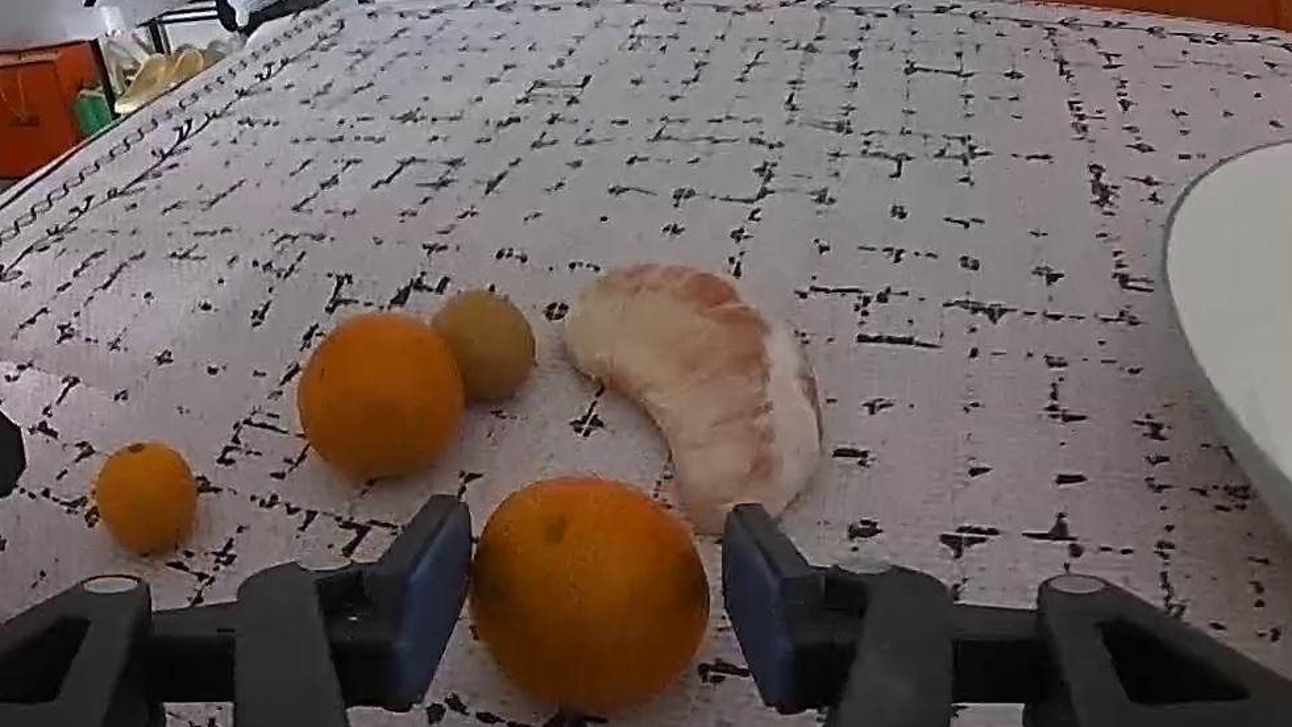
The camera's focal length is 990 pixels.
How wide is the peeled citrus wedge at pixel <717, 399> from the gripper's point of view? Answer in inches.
About 1.5 in.
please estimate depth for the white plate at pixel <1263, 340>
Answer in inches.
About 7.8 in.
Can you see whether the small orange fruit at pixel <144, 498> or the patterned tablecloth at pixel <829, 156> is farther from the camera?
The patterned tablecloth.
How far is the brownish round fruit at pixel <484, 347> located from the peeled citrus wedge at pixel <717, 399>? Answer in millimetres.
About 57 mm.
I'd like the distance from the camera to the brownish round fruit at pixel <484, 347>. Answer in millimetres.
About 231 mm.
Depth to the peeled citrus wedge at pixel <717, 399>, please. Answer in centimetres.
About 21.2 cm.
